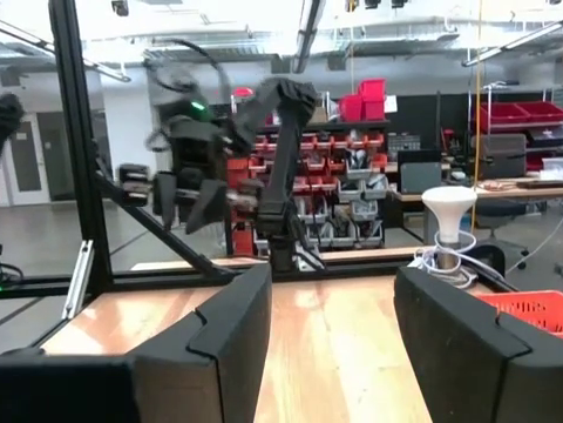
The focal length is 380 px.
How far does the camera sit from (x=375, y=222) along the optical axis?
234.0cm

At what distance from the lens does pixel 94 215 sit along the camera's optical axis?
0.707 meters

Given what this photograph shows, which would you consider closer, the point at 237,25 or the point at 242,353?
the point at 242,353

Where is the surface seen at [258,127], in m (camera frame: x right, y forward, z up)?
(-0.039, 0.658, 0.146)

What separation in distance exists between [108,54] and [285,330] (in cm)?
529.6

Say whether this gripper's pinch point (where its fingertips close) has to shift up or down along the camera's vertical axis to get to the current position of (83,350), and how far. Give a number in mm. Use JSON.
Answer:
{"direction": "down", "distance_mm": 173}

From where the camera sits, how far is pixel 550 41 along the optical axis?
4.942 metres

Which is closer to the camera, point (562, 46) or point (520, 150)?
point (520, 150)

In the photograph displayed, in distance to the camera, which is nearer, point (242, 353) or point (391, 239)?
point (242, 353)

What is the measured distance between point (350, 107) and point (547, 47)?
14.628 feet

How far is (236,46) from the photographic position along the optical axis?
4832mm

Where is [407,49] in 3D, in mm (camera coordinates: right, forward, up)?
(1661, 4877, 2120)

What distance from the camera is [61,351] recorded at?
523 millimetres

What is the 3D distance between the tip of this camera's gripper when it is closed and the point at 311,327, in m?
0.464

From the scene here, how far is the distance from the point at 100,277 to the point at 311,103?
0.540m

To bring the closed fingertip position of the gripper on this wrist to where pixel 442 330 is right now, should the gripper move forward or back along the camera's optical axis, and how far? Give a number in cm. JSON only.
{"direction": "back", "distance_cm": 3.4}

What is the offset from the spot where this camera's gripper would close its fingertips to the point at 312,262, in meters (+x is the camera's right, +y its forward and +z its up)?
(0.048, 0.640, -0.083)

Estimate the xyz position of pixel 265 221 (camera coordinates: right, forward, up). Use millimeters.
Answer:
(-29, 723, -19)

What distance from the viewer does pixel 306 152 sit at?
230.0cm

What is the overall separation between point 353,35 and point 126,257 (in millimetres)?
3693

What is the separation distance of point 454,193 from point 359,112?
175.4 centimetres

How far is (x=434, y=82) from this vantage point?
16.361 feet

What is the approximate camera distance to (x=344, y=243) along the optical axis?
2288 millimetres

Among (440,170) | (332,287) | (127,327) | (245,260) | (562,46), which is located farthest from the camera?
(562,46)

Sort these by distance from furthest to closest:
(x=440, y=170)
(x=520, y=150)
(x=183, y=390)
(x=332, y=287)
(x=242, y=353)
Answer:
(x=520, y=150), (x=440, y=170), (x=332, y=287), (x=242, y=353), (x=183, y=390)

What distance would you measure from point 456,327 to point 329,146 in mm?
2265

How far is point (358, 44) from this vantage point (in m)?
4.849
